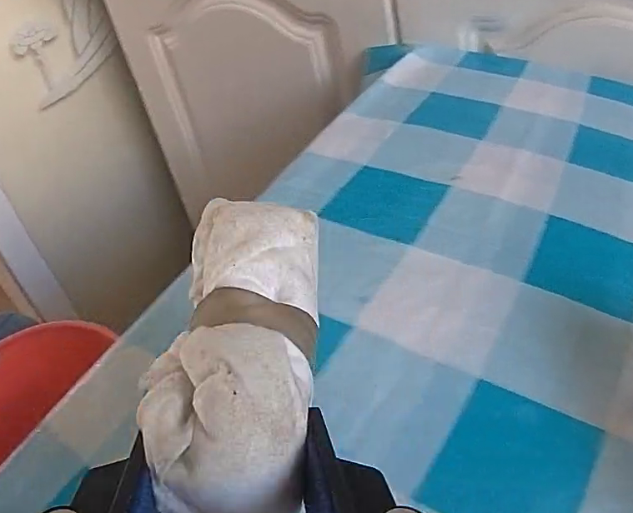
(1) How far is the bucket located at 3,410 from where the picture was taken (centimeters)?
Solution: 36.8cm.
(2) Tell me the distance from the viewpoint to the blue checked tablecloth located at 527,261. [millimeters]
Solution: 229mm.
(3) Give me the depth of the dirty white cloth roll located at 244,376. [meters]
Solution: 0.107m.
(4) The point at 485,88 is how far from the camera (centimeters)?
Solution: 36.6cm.
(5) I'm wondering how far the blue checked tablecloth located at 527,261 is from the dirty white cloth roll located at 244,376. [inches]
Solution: 6.7in.
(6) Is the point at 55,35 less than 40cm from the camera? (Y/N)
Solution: N.
